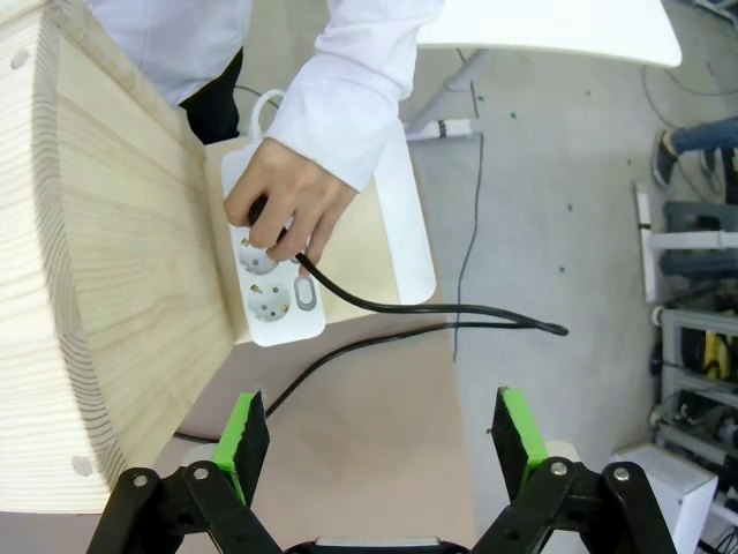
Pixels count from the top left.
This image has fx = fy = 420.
* **the white power strip at pixel (x=276, y=289) z distance from camera (cm):** 35.8
* **point (x=514, y=35) z distance from camera (cm):** 48.8
* **point (x=23, y=433) z distance from camera (cm):** 10.1
* **point (x=400, y=66) z distance from camera (cm):** 27.1
* **point (x=310, y=369) z distance from camera (cm):** 45.7
* **point (x=345, y=466) z distance from camera (cm):** 47.3
* **greater camera distance (point (x=293, y=247), point (x=609, y=332)):** point (x=609, y=332)
